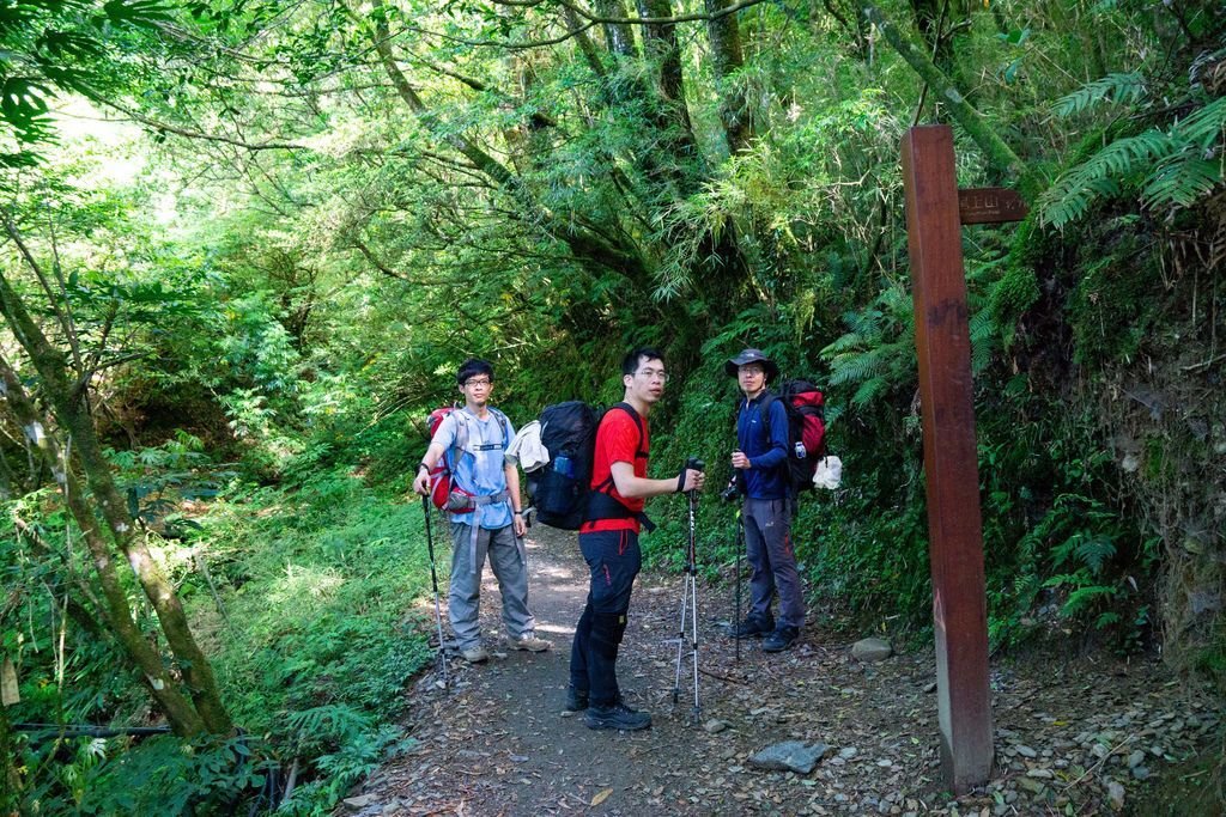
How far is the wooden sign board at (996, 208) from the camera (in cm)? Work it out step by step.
Endpoints: (959, 208), (1025, 204)
True size ≈ 32.2 cm
Apparent size = √((1025 − 959)² + (208 − 204)²) = 66 px
Focal length ≈ 810 px
Distance from the camera = focal length × true size ÷ apparent size = 810 × 32.2 ÷ 66 = 395.2 cm
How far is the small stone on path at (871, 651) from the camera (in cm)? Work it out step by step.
Endpoints: (850, 649), (892, 649)
True size ≈ 29.8 cm
Apparent size = 892 − 850 = 42 px
Distance from the camera = focal length × true size ÷ apparent size = 810 × 29.8 ÷ 42 = 574.7 cm
